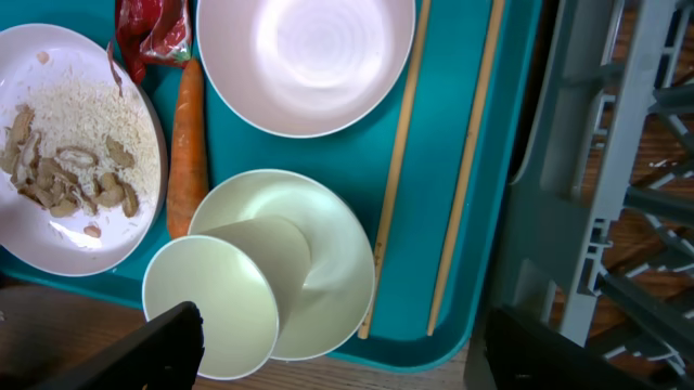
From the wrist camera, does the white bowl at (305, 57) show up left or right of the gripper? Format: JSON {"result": "left"}
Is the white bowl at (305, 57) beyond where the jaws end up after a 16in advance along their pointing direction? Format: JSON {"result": false}
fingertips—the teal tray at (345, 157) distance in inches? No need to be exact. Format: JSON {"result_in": 6}
